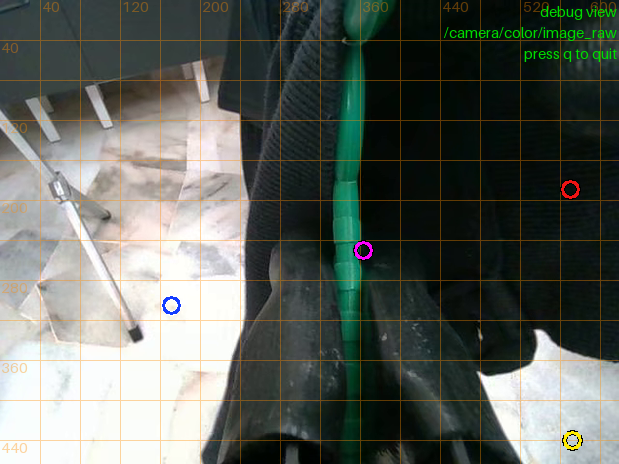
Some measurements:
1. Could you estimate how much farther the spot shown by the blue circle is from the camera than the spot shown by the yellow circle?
19.2 cm
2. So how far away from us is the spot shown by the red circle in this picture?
8.2 cm
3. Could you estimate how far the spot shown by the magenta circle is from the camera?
8.1 cm
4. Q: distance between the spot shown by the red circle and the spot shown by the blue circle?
97.3 cm
